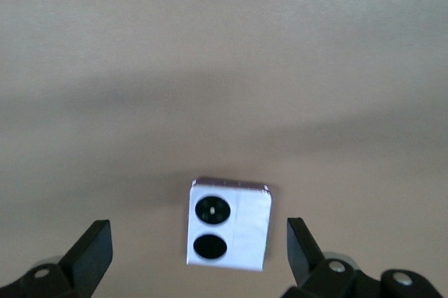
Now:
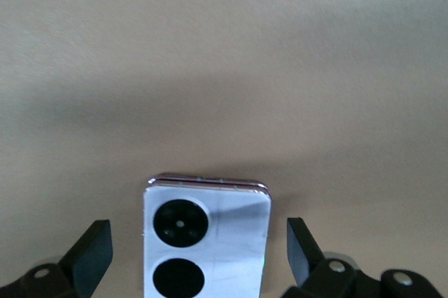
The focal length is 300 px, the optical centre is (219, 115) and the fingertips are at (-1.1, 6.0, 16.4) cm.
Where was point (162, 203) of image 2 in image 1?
[201, 198]
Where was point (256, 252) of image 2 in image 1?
[261, 232]
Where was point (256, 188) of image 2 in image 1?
[262, 189]
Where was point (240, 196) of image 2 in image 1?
[251, 195]
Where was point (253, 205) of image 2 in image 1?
[260, 201]
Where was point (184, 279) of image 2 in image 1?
[214, 247]
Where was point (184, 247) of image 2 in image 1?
[214, 226]
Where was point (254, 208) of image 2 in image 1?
[261, 202]
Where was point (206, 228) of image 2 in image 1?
[229, 214]
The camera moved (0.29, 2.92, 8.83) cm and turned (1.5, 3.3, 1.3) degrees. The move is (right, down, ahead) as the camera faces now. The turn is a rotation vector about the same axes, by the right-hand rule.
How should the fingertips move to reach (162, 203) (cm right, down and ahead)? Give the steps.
In image 1: (201, 198)
Lens distortion: small
Without the rotation = (201, 198) rotated by (-1.5, -3.3, -1.3) degrees = (185, 208)
Shift in x = 185 - 162 = 23 px
Pixels from centre = 185 - 219 = -34 px
Depth = (focal length * move right - pixels from centre * move ahead) / shift = (300 * 0.29 - (-34) * 8.83) / 23 = (87 - (-300.22)) / 23 = 387.22 / 23 = 16.8 cm
Right of the camera = (x - centre x) * depth / focal length = (162 - 219) * 16.8 / 300 = -3.2 cm
Down from the camera = (y - centre y) * depth / focal length = (203 - 115) * 16.8 / 300 = 4.9 cm
From the fingertips = (right, down, depth) - fingertips = (-3.2, 4.9, 16.8) - (-1.1, 6.0, 16.4) = (-2.1, -1.1, 0.4) cm
Would the fingertips close on that exact spot? maybe
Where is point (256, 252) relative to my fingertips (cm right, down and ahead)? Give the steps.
In image 1: (261, 232)
Lens distortion: small, but there's too little parallax to triangulate reliably
Depth ~ 17.0 cm
Right of the camera = (x - centre x) * depth / focal length = (256 - 219) * 17.0 / 300 = 2.1 cm
Down from the camera = (y - centre y) * depth / focal length = (252 - 115) * 17.0 / 300 = 7.8 cm
From the fingertips = (right, down, depth) - fingertips = (2.1, 7.8, 17.0) - (-1.1, 6.0, 16.4) = (3.2, 1.8, 0.6) cm
Would the fingertips close on that exact spot? no
